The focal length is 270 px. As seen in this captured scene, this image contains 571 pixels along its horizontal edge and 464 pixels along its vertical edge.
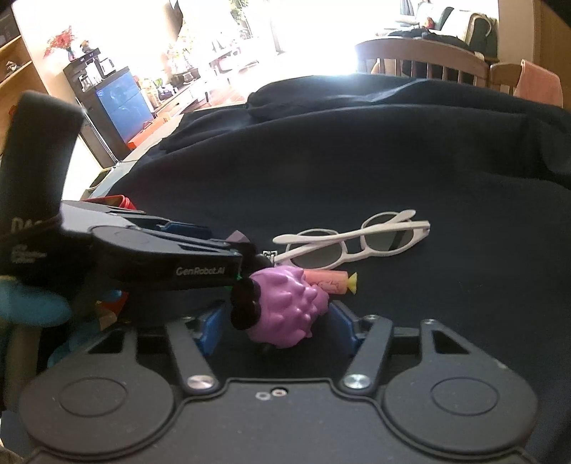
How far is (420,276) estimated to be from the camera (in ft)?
0.579

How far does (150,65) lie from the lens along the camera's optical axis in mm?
2106

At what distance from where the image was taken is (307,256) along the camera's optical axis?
8.15 inches

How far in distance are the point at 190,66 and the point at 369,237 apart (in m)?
3.219

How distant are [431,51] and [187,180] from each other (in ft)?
2.637

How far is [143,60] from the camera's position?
6.540 feet

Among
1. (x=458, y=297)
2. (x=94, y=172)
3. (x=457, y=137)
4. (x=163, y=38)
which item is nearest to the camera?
(x=458, y=297)

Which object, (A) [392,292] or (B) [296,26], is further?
(B) [296,26]

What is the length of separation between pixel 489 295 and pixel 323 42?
3.969 m

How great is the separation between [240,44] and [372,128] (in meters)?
3.922

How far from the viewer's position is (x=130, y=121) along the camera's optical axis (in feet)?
5.861

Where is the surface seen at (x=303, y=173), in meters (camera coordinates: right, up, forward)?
(0.023, 0.073, 0.264)

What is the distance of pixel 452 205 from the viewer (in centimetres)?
20.1

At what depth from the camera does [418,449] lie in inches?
1.36

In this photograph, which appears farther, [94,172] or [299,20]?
[299,20]

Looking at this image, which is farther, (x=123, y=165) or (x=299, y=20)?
(x=299, y=20)

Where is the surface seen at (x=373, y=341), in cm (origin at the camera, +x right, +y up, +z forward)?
(2.9, -3.0, 7.7)

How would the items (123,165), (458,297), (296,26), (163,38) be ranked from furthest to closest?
(296,26) > (163,38) > (123,165) > (458,297)

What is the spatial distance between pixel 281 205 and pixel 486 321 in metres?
0.206

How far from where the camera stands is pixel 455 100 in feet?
0.736

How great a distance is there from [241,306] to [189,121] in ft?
1.481

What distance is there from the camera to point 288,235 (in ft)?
0.696

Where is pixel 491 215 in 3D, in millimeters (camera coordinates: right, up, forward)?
(188, 27, 183)
